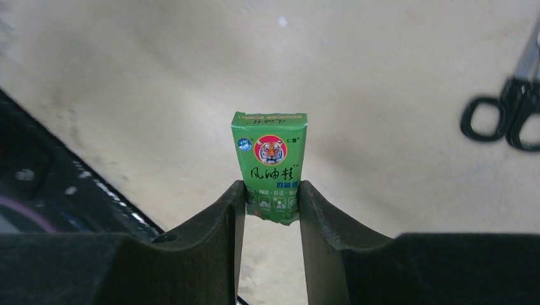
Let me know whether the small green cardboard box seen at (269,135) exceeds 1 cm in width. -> yes
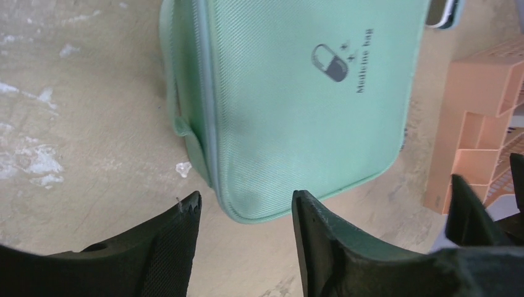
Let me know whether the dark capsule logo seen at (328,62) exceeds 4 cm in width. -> no
